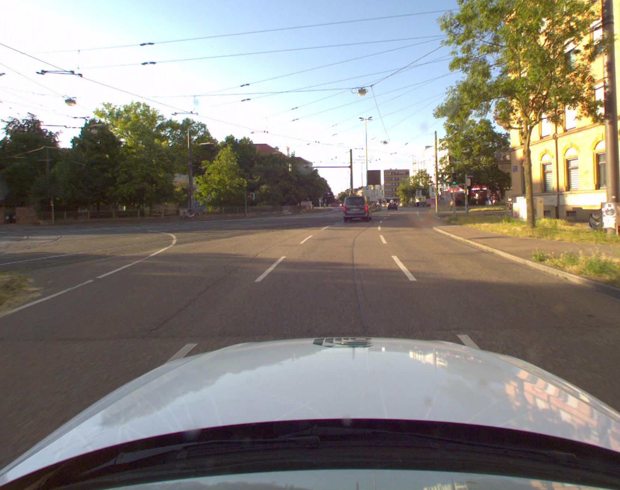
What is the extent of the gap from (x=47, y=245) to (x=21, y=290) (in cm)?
982

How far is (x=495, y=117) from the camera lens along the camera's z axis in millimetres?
15658

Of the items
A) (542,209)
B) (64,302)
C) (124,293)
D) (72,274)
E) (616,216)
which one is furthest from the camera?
(542,209)

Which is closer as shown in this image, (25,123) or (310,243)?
(310,243)

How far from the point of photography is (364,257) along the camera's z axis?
30.8 ft

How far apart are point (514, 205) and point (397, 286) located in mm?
17503

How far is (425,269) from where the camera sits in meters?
7.54

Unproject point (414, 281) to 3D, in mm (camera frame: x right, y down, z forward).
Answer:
(1952, 646, 6544)

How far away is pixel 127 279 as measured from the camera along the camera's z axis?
764 cm

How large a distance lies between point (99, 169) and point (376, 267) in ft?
140

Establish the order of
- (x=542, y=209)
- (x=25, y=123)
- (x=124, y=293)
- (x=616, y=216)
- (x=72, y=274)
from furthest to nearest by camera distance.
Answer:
(x=25, y=123)
(x=542, y=209)
(x=616, y=216)
(x=72, y=274)
(x=124, y=293)

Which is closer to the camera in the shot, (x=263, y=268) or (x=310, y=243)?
(x=263, y=268)

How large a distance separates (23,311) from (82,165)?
38.4 m

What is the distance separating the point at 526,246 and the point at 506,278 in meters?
4.14

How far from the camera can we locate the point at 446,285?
20.4 ft

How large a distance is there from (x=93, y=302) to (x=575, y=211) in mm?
23318

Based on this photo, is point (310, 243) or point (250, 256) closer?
point (250, 256)

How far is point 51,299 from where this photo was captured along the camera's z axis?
20.4 feet

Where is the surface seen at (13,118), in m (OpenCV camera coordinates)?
(-52.29, -22.35, 65.34)

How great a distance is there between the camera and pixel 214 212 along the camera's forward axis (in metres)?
45.4

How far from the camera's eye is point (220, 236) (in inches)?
642

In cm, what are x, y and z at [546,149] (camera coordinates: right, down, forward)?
(1535, -605, 2134)

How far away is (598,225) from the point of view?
12262mm
